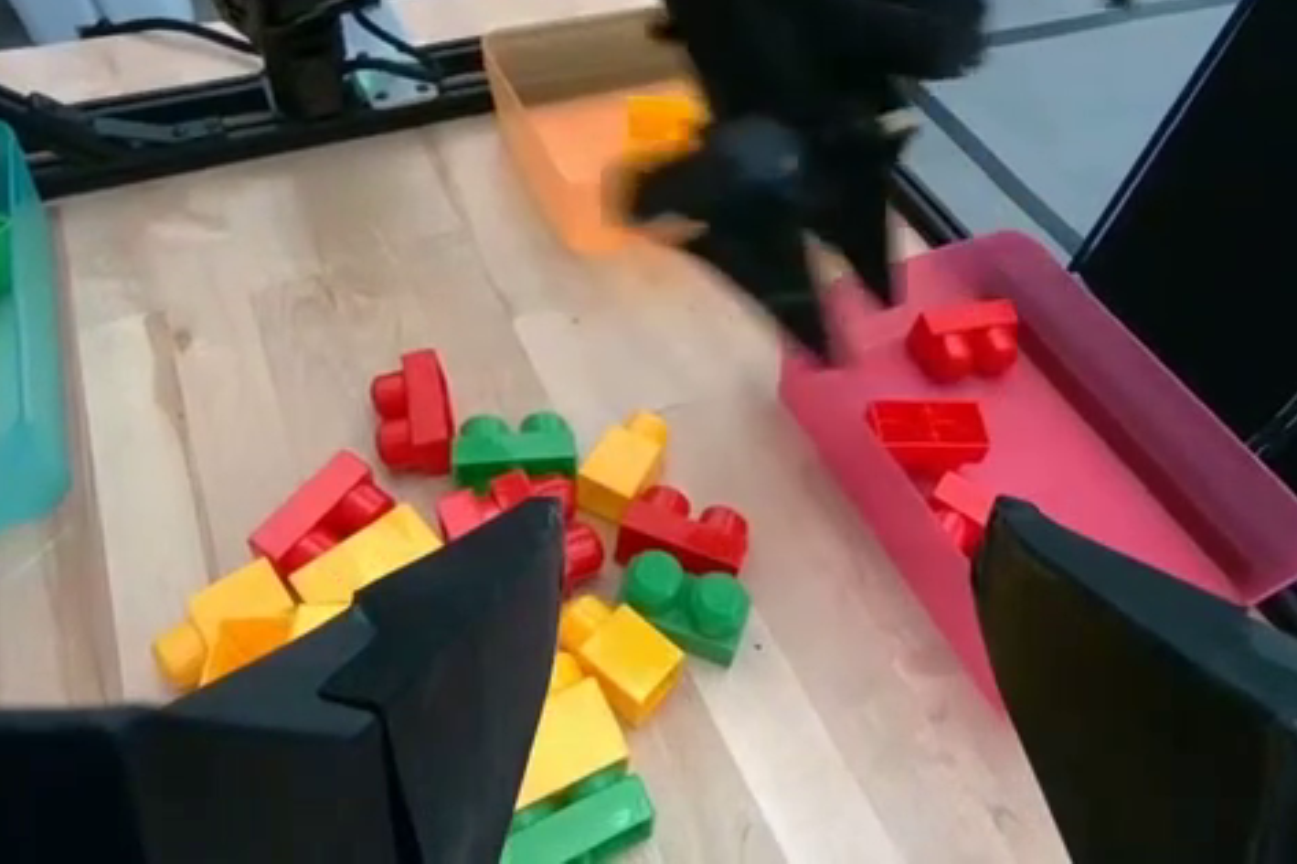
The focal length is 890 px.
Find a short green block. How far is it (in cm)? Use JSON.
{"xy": [497, 451], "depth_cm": 45.6}
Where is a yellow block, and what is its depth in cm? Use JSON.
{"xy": [393, 538], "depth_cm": 41.8}
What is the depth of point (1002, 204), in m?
2.03
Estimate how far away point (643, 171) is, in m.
0.29
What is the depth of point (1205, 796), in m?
0.07
